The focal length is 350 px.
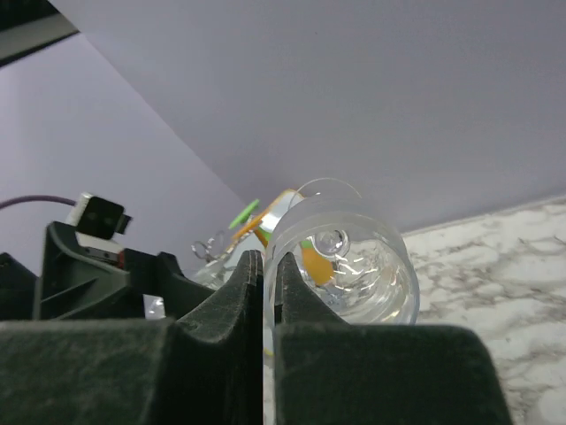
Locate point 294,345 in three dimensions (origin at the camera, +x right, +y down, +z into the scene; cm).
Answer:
(0.1, 1.4, 3.7)

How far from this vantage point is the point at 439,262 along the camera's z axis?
27.46 inches

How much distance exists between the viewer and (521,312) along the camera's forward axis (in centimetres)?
49.9

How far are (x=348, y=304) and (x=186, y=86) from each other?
0.855 metres

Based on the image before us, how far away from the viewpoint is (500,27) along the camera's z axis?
1.658 ft

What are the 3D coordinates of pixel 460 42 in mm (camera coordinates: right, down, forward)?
(275, -273, 540)

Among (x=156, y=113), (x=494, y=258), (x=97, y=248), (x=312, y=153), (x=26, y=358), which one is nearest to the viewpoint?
(x=26, y=358)

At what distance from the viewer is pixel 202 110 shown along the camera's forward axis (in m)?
0.923

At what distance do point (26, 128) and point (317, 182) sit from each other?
0.711 m

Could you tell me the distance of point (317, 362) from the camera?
0.032 meters

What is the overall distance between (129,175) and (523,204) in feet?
3.026

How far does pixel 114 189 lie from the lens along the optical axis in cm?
89.6

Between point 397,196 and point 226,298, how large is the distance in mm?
767

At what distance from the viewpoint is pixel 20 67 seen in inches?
32.91

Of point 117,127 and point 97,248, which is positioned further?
point 117,127

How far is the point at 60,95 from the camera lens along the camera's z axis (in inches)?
34.41

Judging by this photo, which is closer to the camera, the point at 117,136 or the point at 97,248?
the point at 97,248

